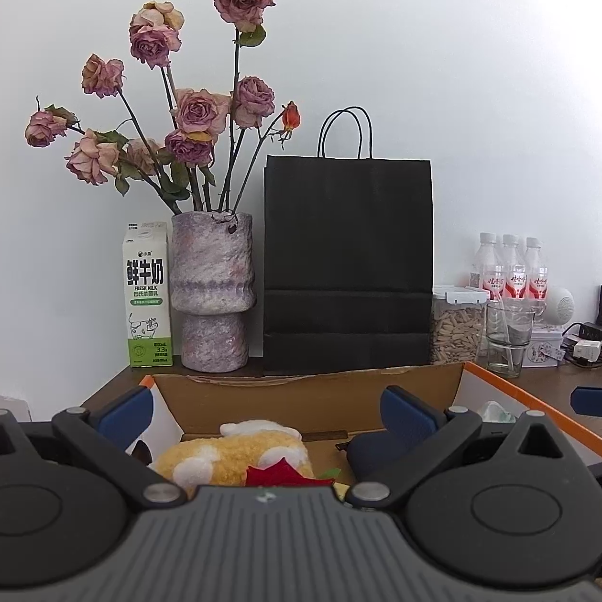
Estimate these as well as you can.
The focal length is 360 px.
To drag the yellow-and-white plush toy away from the navy pouch, should I pull it leftward in the picture?
Yes
If I tell a helper to swap the navy pouch with the yellow-and-white plush toy, in which direction would they carry the yellow-and-white plush toy across the image, right or left?
Right
